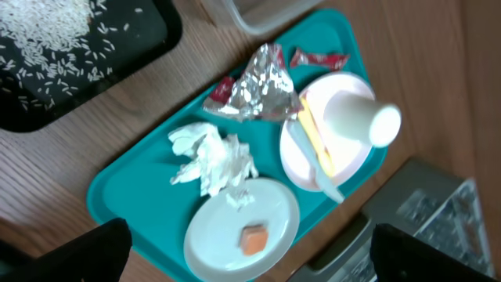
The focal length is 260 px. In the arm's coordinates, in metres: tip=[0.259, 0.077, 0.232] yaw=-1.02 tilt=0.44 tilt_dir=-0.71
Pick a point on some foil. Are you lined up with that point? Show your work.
Foil: pixel (261, 98)
Going straight down, the gripper lands at: (167, 110)
Error right in the image ≈ 0.106 m
Error up in the image ≈ 0.015 m
Image right, in the arm's axes = (cos(yaw), sin(yaw)) = (cos(-1.02), sin(-1.02)) = (0.523, -0.852)
Image up, in the arm's axes = (-sin(yaw), cos(yaw)) = (0.852, 0.523)
Move = error right * image right + error up * image up = 0.106 * (0.523, -0.852) + 0.015 * (0.852, 0.523) = (0.068, -0.082) m
New position = tip + move = (0.259, 0.077) + (0.068, -0.082) = (0.327, -0.005) m
Length of the move = sqrt(0.068^2 + (-0.082)^2) = 0.107 m
Lined up (within 0.02 m)? 0.107 >= 0.02, so no
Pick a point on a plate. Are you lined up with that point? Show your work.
Plate: pixel (218, 262)
Going straight down, the gripper lands at: (167, 110)
Error right in the image ≈ 0.052 m
Error up in the image ≈ -0.246 m
Image right, in the arm's axes = (cos(yaw), sin(yaw)) = (cos(-1.02), sin(-1.02)) = (0.523, -0.852)
Image up, in the arm's axes = (-sin(yaw), cos(yaw)) = (0.852, 0.523)
Move = error right * image right + error up * image up = 0.052 * (0.523, -0.852) + (-0.246) * (0.852, 0.523) = (-0.182, -0.173) m
New position = tip + move = (0.259, 0.077) + (-0.182, -0.173) = (0.077, -0.096) m
Length of the move = sqrt((-0.182)^2 + (-0.173)^2) = 0.251 m
Lined up (within 0.02 m)? 0.251 >= 0.02, so no
